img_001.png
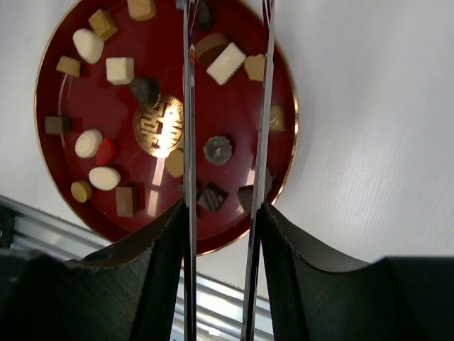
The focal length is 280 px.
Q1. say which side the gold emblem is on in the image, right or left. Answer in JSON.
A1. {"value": "left"}

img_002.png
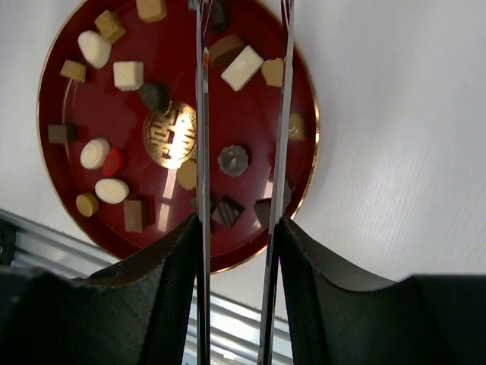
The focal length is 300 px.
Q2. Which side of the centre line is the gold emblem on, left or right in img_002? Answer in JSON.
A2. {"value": "left"}

